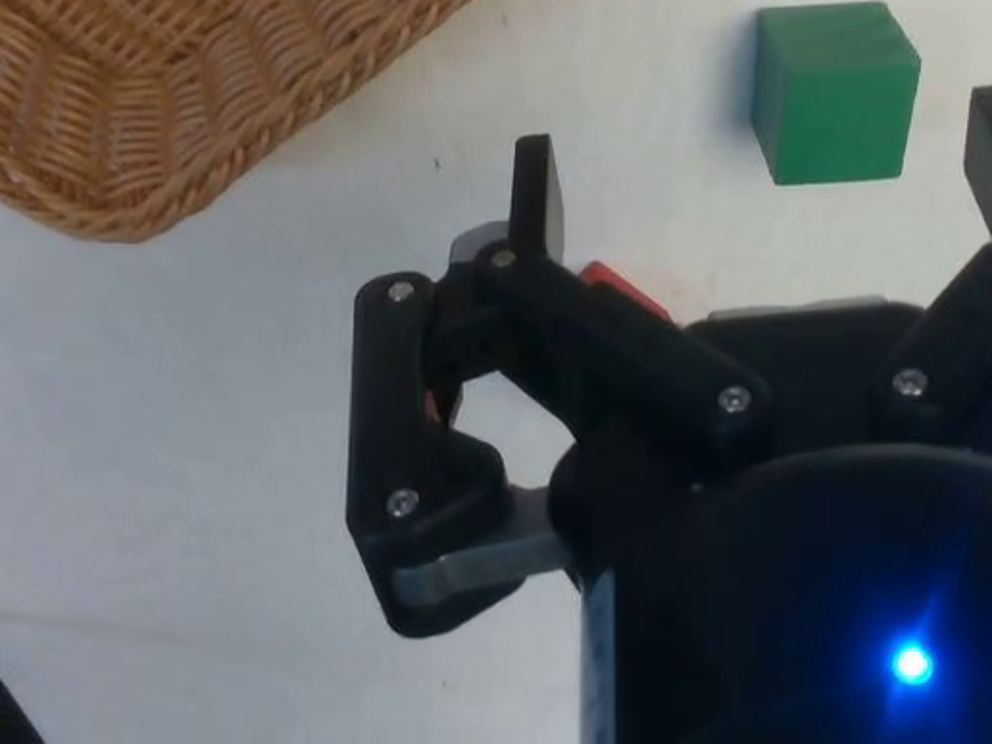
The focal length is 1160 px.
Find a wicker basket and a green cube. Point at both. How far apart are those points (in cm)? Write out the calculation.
Wicker basket: pixel (195, 4), depth ≈ 40.7 cm
Green cube: pixel (835, 62), depth ≈ 41.1 cm
Difference in the image plane ≈ 22.3 cm
Depth difference = 41.1 − 40.7 = 0.4 cm
Total distance = √(difference in the image plane² + depth difference²) = √(22.3² + 0.4²) = 22.3 cm
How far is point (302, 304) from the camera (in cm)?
51.2
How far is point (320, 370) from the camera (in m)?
0.54
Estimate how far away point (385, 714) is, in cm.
71.4
